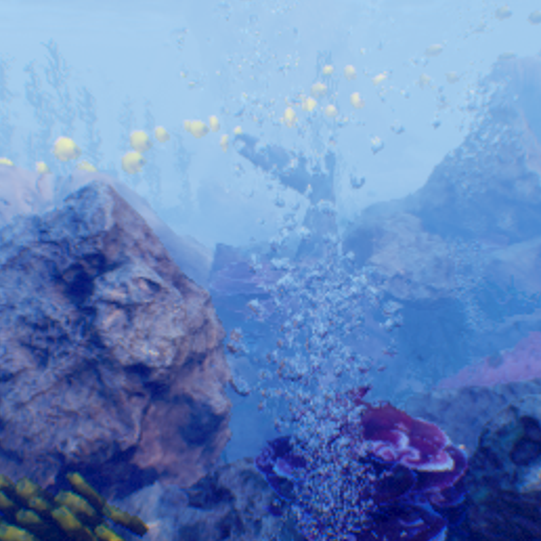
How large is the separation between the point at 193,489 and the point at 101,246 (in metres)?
2.21

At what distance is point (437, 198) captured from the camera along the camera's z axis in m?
17.5

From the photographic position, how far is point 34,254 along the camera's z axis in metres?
5.77

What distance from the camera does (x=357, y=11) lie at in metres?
60.9

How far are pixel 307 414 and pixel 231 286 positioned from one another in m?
8.76

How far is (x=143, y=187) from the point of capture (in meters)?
46.5

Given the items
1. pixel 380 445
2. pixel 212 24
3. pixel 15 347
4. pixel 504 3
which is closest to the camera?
pixel 380 445

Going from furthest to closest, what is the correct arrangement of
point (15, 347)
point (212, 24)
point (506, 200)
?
point (212, 24)
point (506, 200)
point (15, 347)

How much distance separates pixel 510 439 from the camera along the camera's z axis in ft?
13.7

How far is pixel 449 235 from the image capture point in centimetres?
1783

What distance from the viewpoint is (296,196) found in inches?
1461

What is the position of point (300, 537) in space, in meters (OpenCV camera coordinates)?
(0.21, 1.71, 4.21)

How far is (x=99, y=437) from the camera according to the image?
209 inches

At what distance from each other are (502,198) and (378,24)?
61116 mm

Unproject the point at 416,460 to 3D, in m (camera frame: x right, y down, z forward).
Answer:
(0.87, 1.13, 3.88)

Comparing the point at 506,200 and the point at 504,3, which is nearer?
the point at 506,200

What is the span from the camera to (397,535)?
154 inches

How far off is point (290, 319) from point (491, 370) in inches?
167

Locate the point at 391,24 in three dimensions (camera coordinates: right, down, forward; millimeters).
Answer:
(13233, -26403, 72652)

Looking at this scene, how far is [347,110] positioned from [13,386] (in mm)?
47945

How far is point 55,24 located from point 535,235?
5802cm

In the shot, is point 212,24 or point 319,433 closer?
point 319,433

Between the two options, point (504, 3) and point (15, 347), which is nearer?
point (15, 347)
